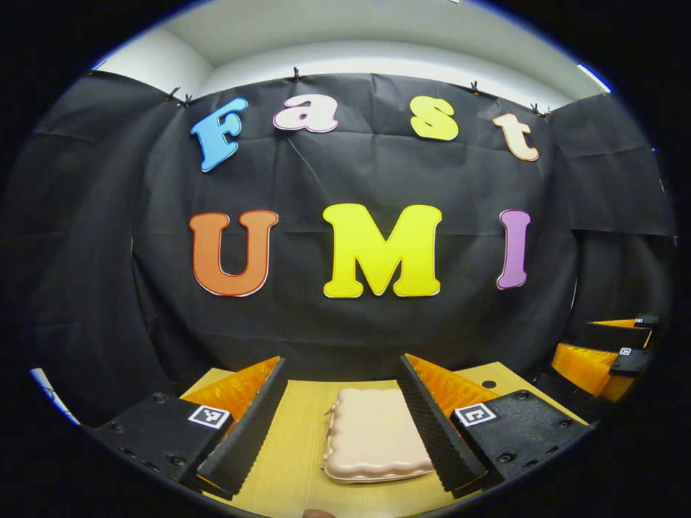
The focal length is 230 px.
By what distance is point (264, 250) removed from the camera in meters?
0.605

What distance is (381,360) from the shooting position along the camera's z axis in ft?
2.015

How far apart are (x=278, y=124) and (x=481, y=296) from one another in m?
0.883

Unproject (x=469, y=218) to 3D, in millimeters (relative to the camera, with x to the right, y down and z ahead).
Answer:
(367, -138, 595)

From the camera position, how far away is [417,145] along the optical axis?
0.598 meters

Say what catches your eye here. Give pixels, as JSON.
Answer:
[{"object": "counter", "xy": [290, 460]}]

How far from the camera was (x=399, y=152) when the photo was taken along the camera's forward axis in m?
0.601

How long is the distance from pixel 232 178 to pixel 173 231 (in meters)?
0.273

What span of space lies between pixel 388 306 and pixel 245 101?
0.921 meters

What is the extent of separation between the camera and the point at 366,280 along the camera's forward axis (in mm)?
603

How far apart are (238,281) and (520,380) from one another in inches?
37.69

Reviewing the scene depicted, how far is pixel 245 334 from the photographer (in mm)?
603

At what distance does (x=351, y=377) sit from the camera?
2.029 feet

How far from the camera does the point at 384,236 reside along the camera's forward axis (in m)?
0.600

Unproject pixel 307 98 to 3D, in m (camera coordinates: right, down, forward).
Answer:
(-0.128, -0.615, 0.583)
